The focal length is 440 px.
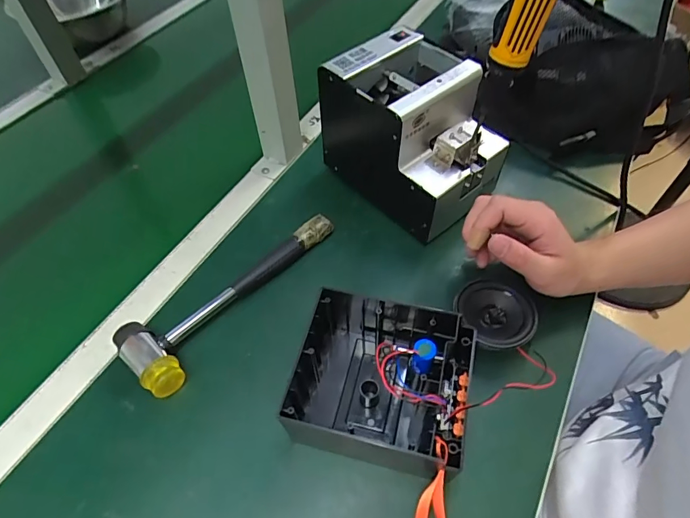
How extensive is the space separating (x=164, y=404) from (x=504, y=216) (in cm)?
35.0

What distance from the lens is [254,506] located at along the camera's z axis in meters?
0.353

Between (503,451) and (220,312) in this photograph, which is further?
(220,312)

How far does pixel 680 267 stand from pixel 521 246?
172 mm

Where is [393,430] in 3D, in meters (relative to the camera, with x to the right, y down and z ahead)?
(0.041, 0.145, 0.374)

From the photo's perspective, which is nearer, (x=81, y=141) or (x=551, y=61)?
(x=551, y=61)

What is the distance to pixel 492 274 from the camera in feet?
1.427

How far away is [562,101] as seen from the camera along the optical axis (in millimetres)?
549

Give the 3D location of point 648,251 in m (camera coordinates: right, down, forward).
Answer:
(0.289, -0.007, 0.420)

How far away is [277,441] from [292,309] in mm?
130

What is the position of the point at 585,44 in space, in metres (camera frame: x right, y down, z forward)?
(0.289, -0.257, 0.530)

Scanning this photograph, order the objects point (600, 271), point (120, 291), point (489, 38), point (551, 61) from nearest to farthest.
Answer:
1. point (600, 271)
2. point (551, 61)
3. point (489, 38)
4. point (120, 291)

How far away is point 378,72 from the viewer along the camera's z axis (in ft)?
1.551

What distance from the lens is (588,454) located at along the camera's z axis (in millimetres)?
392

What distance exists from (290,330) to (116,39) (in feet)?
2.245

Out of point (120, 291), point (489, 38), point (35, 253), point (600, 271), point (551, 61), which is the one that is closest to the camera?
point (600, 271)

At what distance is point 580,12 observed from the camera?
0.592 metres

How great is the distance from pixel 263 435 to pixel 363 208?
10.93 inches

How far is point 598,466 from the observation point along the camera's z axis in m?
0.378

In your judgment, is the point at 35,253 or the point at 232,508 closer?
the point at 232,508

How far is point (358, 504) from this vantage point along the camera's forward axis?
0.352 meters

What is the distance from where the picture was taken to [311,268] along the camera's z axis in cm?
48.6

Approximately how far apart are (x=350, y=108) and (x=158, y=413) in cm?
38.4
